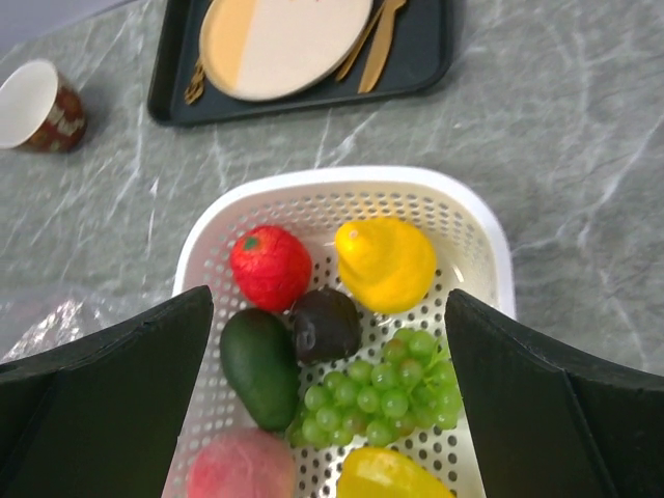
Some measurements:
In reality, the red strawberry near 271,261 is 7 centimeters wide.
